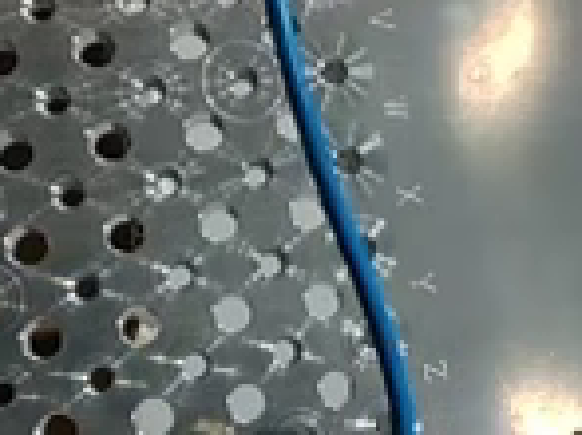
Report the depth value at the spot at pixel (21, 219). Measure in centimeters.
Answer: I'd estimate 26 cm.
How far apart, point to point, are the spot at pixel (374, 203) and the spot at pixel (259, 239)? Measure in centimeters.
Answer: The distance is about 3 cm.
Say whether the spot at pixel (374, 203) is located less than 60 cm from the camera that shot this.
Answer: Yes.
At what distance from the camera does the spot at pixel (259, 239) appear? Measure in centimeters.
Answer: I'd say 26 cm.
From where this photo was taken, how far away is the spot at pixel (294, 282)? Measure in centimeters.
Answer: The camera is 26 cm from the spot at pixel (294, 282).
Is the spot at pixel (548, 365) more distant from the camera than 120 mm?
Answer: Yes.
